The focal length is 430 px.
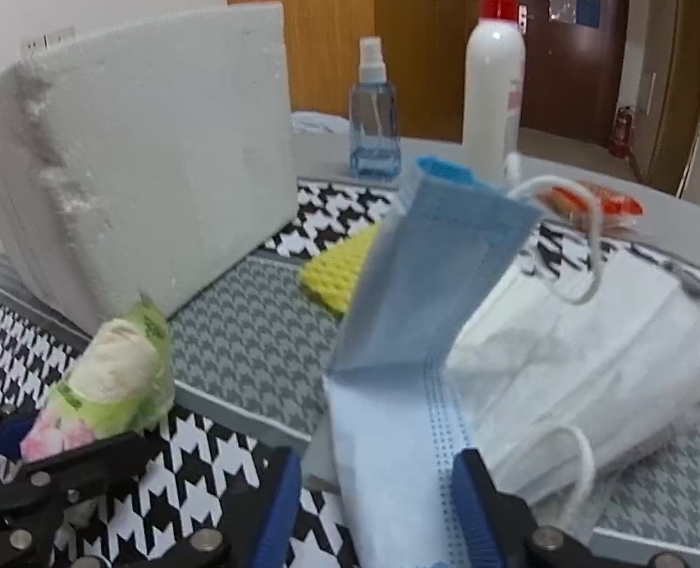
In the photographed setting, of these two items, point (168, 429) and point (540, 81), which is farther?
point (540, 81)

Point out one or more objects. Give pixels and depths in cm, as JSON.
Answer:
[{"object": "blue face mask", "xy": [410, 403], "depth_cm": 14.2}]

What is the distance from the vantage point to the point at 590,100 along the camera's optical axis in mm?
2925

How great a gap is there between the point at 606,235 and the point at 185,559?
0.33 metres

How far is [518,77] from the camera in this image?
0.854 ft

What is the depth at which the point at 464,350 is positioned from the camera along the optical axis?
0.16m

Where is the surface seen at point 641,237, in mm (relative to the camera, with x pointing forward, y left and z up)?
(279, -228, 45)

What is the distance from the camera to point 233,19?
0.655 ft

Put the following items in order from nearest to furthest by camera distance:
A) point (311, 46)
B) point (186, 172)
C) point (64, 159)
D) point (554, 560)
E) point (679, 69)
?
point (554, 560) < point (64, 159) < point (186, 172) < point (311, 46) < point (679, 69)

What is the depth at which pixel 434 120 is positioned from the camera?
1945 millimetres

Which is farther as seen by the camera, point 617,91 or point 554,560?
point 617,91

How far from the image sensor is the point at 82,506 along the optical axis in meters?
0.12

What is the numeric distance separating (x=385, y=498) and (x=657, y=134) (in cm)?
289.2

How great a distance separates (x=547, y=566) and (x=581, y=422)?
2.43 inches

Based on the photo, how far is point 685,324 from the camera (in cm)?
11.0

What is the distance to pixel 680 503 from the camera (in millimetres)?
112

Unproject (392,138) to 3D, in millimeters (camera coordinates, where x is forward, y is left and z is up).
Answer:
(359, -36, 129)

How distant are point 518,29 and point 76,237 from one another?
30.2cm
